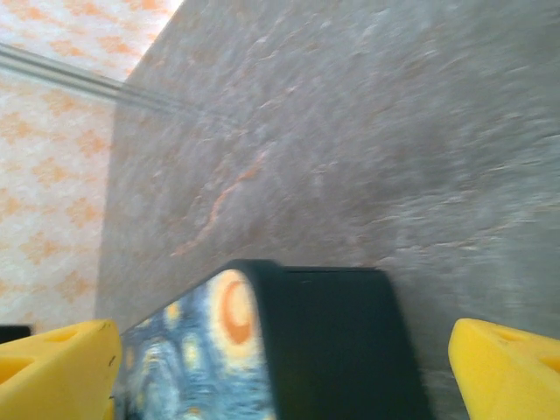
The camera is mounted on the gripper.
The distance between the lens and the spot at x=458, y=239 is 13.3cm.
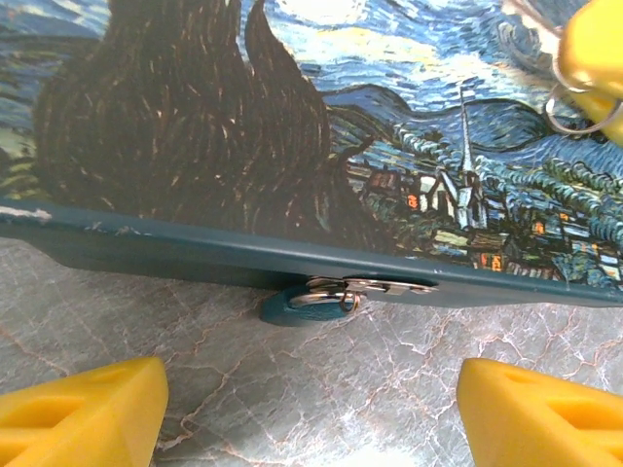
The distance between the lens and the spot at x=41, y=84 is 5.7cm.
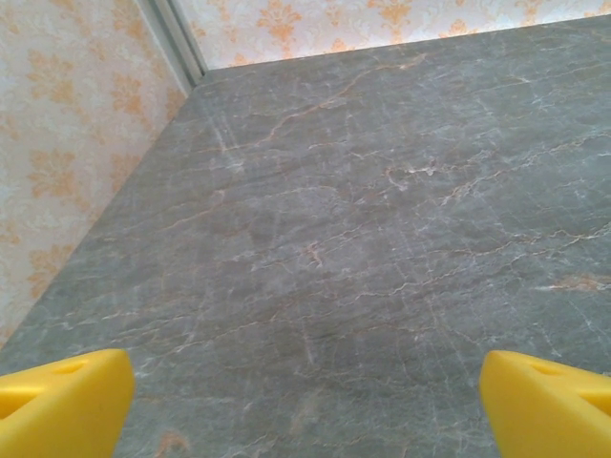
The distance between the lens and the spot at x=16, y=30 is 33.0cm.
